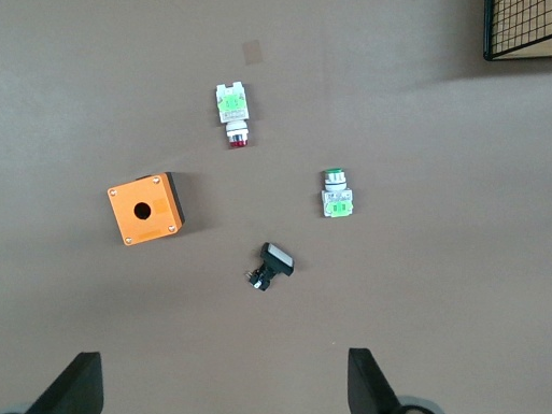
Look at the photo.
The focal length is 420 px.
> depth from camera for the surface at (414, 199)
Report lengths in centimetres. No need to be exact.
60 cm
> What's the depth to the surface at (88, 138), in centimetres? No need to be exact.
56 cm
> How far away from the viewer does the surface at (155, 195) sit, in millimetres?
515 mm
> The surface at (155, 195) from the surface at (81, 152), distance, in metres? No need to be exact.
0.14 m
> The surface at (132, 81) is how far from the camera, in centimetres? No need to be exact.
55 cm
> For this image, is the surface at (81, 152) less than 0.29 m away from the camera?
Nope
